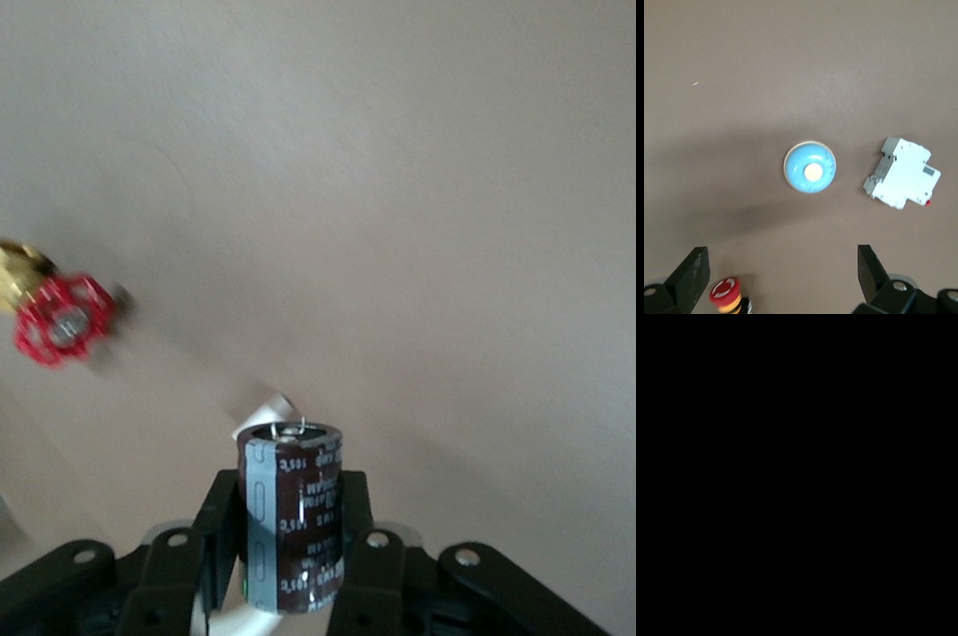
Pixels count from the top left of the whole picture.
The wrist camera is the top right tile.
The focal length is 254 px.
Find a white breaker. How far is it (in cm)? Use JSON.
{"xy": [901, 173], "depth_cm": 29.5}
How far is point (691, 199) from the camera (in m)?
0.31
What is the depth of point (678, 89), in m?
0.29
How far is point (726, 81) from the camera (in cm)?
29.7
